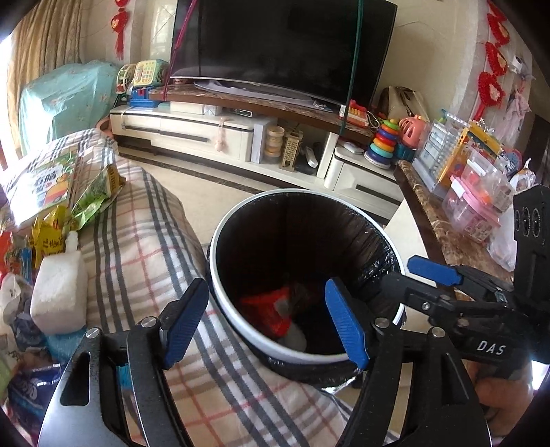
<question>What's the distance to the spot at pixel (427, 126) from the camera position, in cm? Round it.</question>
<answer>roughly 53cm</answer>
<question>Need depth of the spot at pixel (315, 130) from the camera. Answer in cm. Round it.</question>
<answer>roughly 115cm</answer>
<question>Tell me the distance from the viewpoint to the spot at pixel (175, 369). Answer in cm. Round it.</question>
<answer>roughly 12cm</answer>
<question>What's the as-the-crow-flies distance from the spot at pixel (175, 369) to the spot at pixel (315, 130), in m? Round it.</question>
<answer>roughly 1.28m</answer>
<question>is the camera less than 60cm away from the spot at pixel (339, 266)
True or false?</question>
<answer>true</answer>
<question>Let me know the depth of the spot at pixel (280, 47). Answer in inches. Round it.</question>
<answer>roughly 31in</answer>
